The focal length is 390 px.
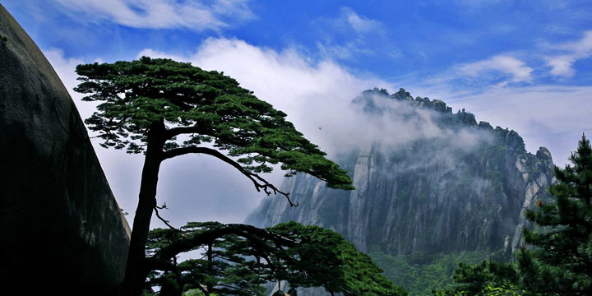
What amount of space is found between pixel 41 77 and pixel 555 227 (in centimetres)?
1388

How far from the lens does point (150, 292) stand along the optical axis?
37.1 feet

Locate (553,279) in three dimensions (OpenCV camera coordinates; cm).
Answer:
(713, 363, 1087)

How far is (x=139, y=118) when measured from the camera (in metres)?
8.33

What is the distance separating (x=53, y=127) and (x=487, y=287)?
14.8m

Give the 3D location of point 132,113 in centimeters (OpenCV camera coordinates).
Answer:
(-345, -74, 830)

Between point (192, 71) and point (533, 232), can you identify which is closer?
point (192, 71)

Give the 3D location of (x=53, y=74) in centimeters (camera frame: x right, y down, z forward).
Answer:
(-477, -145, 775)

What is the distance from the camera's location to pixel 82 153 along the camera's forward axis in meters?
8.39

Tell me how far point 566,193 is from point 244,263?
950 cm

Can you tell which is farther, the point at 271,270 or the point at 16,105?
the point at 271,270

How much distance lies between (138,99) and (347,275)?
20.1 feet

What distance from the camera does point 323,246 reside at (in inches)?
361

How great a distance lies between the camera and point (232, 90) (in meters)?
10.3

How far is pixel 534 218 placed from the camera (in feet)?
40.4

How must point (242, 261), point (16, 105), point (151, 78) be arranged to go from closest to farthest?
1. point (16, 105)
2. point (151, 78)
3. point (242, 261)

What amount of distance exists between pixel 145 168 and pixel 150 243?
312 cm

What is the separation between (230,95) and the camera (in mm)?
9562

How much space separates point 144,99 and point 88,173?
79.8 inches

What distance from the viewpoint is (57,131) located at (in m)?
7.43

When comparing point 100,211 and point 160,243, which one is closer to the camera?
point 100,211

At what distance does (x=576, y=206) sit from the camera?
36.0 ft

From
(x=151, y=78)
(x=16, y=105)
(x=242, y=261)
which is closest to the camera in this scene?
(x=16, y=105)
